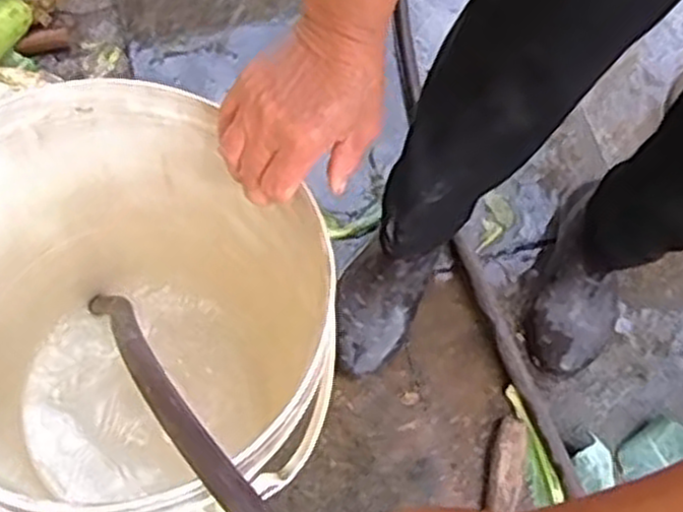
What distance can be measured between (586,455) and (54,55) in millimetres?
787

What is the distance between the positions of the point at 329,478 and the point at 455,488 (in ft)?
0.44

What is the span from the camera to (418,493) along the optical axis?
0.85 m

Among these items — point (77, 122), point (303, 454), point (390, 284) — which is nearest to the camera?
point (77, 122)

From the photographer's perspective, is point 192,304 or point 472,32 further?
point 192,304

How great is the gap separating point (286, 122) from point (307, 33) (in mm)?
58

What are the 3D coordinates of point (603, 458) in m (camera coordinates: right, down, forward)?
(0.274, 0.213, 0.865)

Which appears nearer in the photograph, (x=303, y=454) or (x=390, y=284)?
(x=303, y=454)

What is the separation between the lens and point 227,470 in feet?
1.48

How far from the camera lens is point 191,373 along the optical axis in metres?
0.87

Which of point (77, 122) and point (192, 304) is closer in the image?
point (77, 122)

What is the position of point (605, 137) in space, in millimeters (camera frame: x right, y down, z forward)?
(338, -152, 1065)

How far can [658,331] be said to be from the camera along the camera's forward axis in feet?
3.15

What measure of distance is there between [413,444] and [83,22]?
2.197 ft

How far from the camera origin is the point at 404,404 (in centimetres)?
89.2

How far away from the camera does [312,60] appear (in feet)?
1.59

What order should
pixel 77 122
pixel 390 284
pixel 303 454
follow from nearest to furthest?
pixel 77 122 → pixel 303 454 → pixel 390 284

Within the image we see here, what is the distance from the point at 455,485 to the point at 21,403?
0.46 metres

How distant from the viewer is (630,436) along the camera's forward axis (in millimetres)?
891

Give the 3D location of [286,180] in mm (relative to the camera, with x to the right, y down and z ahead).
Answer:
(-35, -47, 499)

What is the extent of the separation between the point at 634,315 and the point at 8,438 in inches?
27.79

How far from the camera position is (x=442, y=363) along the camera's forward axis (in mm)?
913

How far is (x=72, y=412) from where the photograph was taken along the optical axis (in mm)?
819
